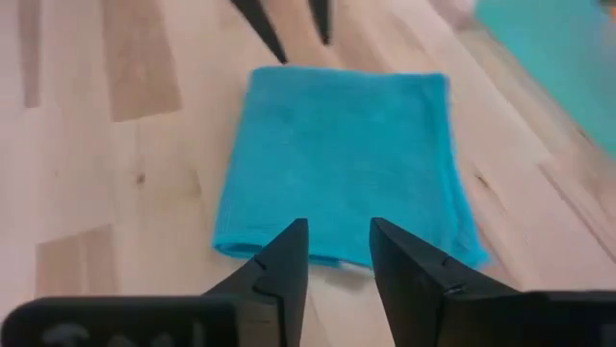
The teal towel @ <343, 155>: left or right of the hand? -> right
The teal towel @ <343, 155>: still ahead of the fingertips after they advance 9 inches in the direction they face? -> no
